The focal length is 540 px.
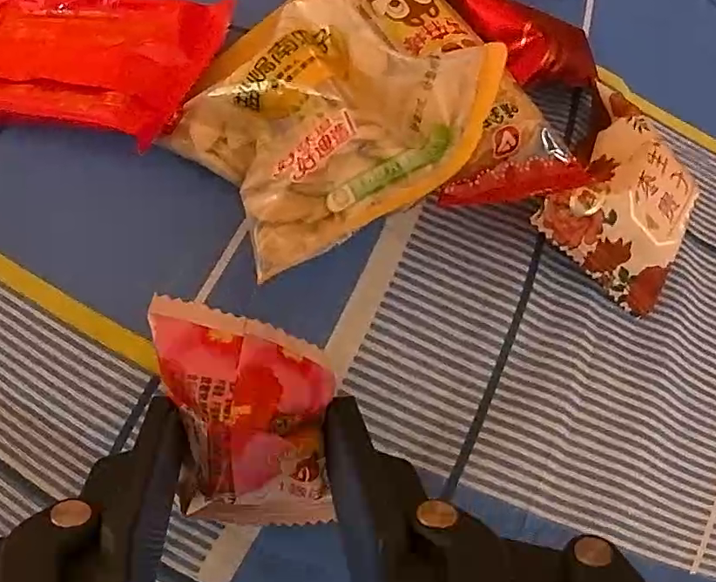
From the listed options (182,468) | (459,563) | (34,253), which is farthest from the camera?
(34,253)

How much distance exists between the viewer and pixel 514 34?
151 millimetres

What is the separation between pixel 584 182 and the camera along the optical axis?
0.457 ft

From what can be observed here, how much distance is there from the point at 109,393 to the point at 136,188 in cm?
6.0

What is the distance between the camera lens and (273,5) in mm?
171

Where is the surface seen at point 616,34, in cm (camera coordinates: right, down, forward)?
(11.2, -10.2, 18.6)

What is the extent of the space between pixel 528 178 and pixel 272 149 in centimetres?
6.8

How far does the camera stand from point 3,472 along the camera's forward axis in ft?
0.369

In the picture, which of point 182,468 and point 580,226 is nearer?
point 182,468

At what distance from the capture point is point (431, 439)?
13.3cm

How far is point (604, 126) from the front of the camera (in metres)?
0.157

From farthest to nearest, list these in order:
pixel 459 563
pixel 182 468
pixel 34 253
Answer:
pixel 34 253 > pixel 182 468 > pixel 459 563

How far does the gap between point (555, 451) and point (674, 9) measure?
0.211 meters

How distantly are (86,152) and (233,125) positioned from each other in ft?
0.168

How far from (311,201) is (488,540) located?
3.05 inches

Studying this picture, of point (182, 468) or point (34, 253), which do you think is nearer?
point (182, 468)

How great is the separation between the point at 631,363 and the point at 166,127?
15.3 centimetres

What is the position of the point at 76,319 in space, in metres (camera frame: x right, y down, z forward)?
(-0.075, 0.008, 0.129)

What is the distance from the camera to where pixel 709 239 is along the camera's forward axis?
164mm

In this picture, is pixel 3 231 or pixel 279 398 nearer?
pixel 279 398

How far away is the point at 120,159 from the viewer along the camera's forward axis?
146 millimetres

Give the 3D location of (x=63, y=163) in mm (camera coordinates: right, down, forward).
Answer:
(-89, -39, 143)

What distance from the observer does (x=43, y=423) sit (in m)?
0.119
